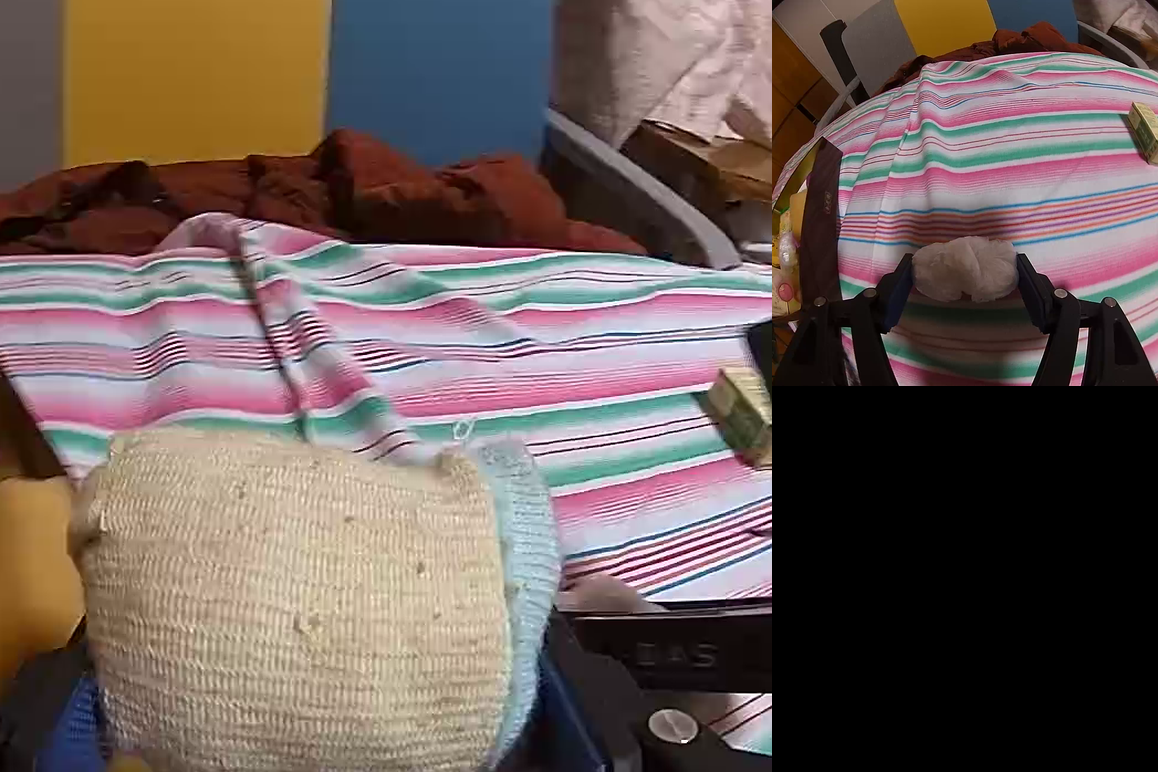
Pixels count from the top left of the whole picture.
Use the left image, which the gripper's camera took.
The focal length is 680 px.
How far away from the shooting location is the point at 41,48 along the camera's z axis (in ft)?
2.550

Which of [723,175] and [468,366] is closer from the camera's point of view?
[468,366]

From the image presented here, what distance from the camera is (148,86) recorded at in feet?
2.773

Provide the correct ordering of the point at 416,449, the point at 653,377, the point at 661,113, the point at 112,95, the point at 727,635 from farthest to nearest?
the point at 661,113 → the point at 112,95 → the point at 653,377 → the point at 416,449 → the point at 727,635

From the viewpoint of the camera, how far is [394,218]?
0.681m

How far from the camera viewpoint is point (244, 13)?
2.762ft

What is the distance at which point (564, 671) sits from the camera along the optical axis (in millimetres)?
91

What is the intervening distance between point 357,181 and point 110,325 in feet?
1.399

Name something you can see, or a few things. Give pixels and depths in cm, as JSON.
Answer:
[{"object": "beige knitted sock roll", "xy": [303, 608], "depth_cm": 8.7}, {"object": "rust-red garment", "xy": [291, 199], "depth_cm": 78.7}]

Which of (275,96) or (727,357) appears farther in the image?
(275,96)

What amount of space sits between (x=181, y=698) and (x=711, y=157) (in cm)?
115.3

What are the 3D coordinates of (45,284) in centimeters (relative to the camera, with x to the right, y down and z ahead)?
(-22.7, -7.1, 41.4)

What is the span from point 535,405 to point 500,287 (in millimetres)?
137

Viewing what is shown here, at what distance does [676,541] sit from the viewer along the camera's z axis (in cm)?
32.3

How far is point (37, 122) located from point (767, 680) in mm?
1003

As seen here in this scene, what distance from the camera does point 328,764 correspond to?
85mm

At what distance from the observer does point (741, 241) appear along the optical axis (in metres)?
1.108

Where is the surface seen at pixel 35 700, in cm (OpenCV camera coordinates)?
(-4.7, 4.3, 7.6)
